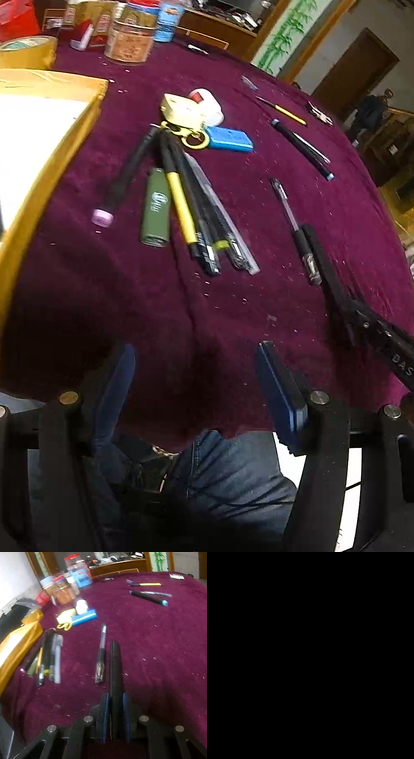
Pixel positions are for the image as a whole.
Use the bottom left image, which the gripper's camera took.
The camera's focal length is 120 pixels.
Query: how far away is point [123, 659] from the camera in this shot
In inches, please.
Result: 6.9 in.
Query: how far is the purple tablecloth at [181, 655] from the black marker at [115, 666] in real life
In inches, please.
Result: 3.9 in.
Query: Give me the depth of the purple tablecloth at [181, 655]. In inches, please.
Result: 5.8 in.
Query: How far away from the viewer does the black marker at [115, 666] sit in inches?
Result: 6.1 in.
